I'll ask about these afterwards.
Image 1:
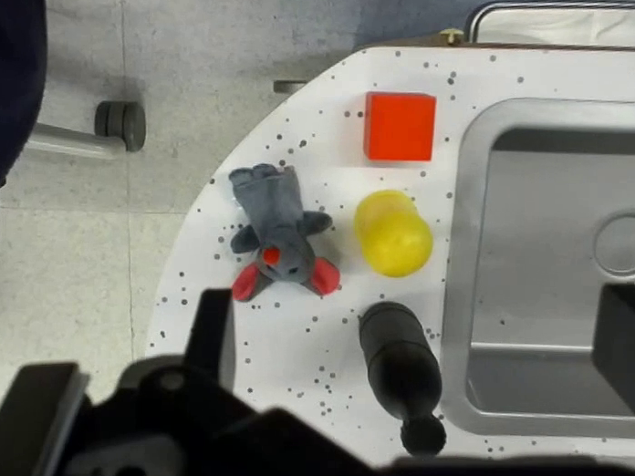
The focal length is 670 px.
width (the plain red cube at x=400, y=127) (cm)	3.1
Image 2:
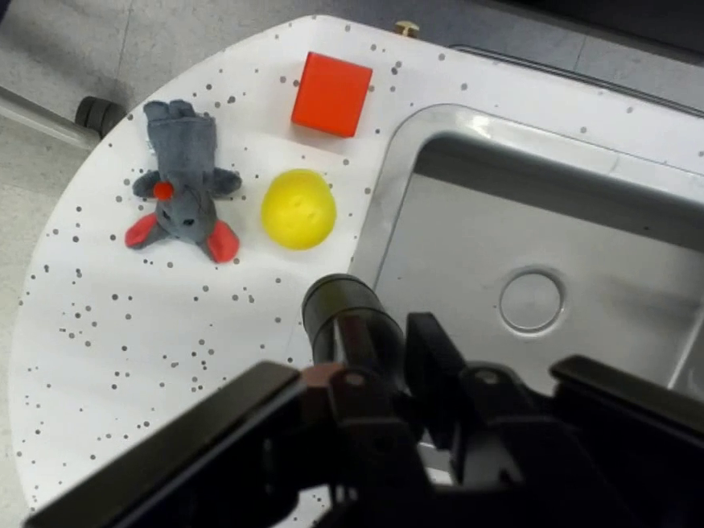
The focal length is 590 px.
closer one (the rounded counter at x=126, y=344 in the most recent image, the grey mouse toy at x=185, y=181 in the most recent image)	grey mouse toy
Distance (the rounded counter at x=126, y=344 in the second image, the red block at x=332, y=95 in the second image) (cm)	16.1
